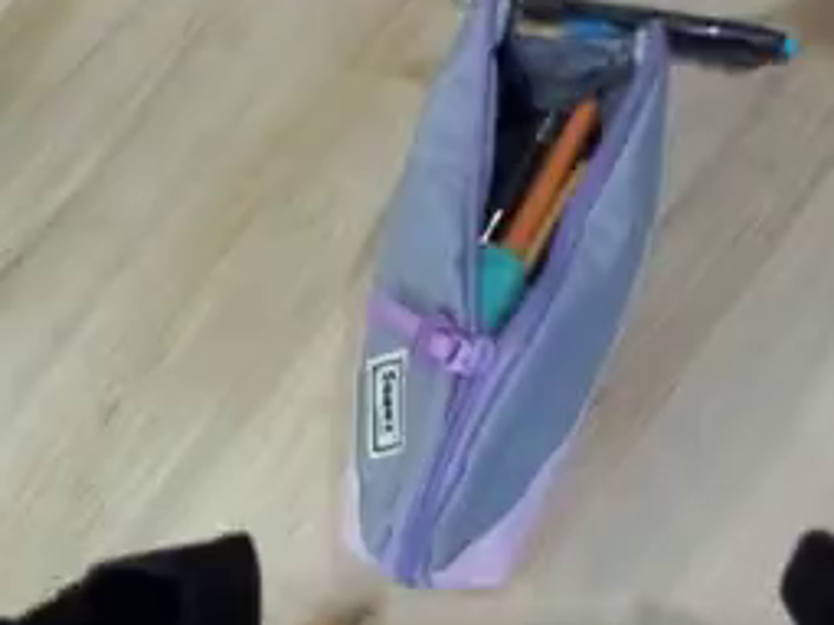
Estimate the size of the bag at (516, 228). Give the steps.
True size ≈ 22.3 cm
Endpoints: (422, 584), (569, 34)
Size in pixels = sqrt((569 - 422)^2 + (584 - 34)^2) = 569 px
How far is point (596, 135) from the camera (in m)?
0.488
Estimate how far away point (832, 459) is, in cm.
46.6
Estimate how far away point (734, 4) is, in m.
0.512
